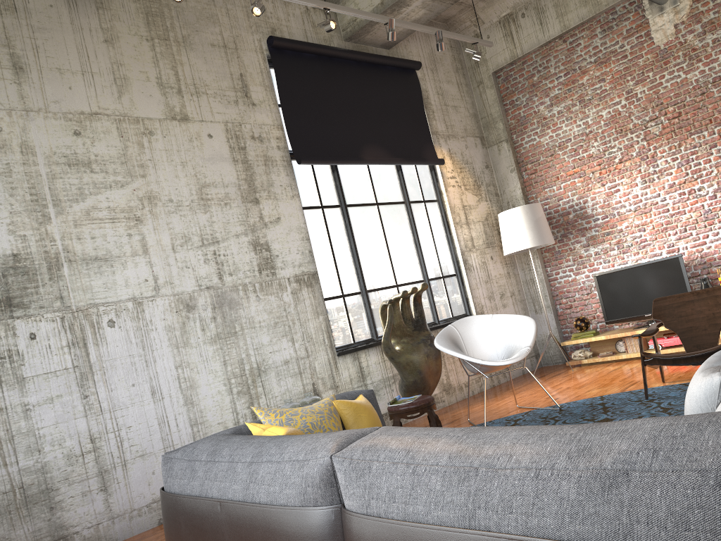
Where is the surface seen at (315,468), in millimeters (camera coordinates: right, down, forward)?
(-147, 576, 2019)

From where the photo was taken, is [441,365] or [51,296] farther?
[441,365]

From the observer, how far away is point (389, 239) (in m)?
7.70

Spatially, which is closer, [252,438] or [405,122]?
[252,438]

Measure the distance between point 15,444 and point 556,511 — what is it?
172 inches

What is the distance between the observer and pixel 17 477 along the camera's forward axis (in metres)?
4.49

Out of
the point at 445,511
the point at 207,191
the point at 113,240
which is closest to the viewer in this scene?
the point at 445,511

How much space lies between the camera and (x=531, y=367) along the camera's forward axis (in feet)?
29.4

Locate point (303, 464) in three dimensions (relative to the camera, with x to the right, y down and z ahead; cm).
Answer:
(-19, 58, 209)

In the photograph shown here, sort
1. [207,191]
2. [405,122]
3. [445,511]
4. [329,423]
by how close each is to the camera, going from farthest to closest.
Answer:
[405,122] > [207,191] > [329,423] > [445,511]

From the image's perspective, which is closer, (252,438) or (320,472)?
(320,472)

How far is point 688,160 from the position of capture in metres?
7.47

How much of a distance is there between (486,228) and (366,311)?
2.70 m

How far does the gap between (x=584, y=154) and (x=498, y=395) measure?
3.49m

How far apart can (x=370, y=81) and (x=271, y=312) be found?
3419mm

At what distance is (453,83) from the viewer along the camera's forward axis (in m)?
9.10

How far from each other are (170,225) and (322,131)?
7.63 feet

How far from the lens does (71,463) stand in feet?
15.6

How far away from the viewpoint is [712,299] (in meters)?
5.69

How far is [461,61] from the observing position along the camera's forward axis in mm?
9354

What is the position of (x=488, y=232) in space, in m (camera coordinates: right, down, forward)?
(1.84, -0.83, 8.94)

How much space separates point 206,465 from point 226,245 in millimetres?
3634

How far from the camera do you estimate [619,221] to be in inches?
322
